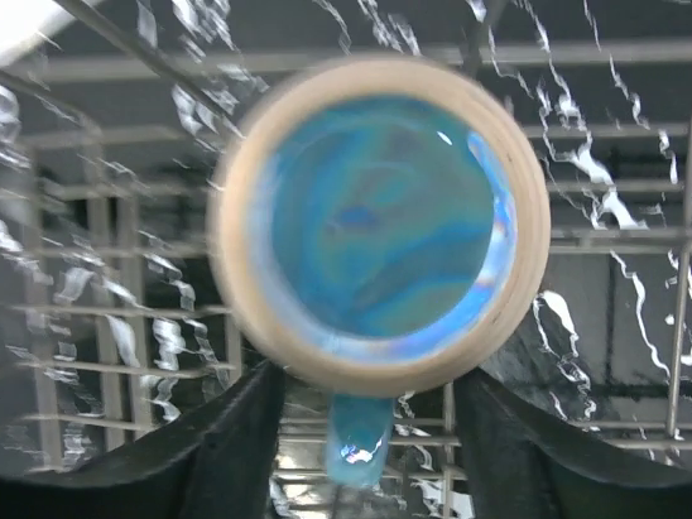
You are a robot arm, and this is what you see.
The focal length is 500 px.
**Question:** In the approach direction, what's the distance between the fingertips and the light-blue mug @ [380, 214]?
1) 0.01 metres
2) 0.02 metres
3) 0.05 metres
**Answer:** 2)

**Question:** What's the lateral misalignment of the dish rack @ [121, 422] relative to the jaws?
1) right 0.15 metres
2) left 0.15 metres
**Answer:** 2)

**Question:** Approach-axis distance from fingertips to the dish rack, please.
1) 0.13 metres
2) 0.06 metres
**Answer:** 2)

